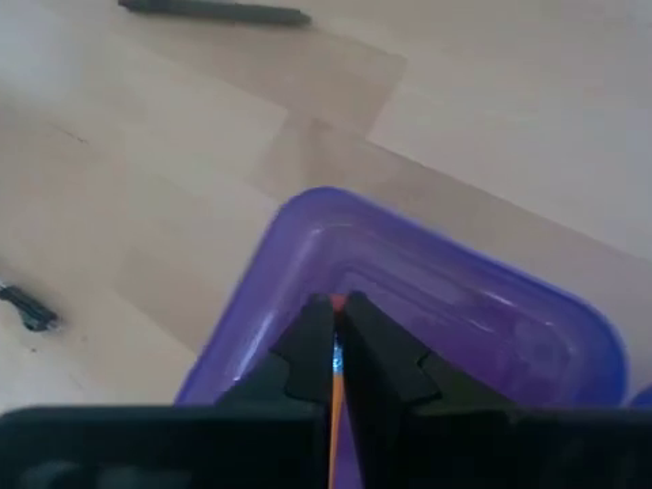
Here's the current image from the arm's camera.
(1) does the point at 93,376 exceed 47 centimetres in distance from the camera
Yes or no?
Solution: No.
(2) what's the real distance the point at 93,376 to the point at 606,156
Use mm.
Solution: 284
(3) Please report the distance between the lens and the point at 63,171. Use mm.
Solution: 288
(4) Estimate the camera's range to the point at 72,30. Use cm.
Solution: 31.1
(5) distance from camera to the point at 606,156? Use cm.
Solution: 19.0
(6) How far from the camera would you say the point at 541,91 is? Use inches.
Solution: 7.9
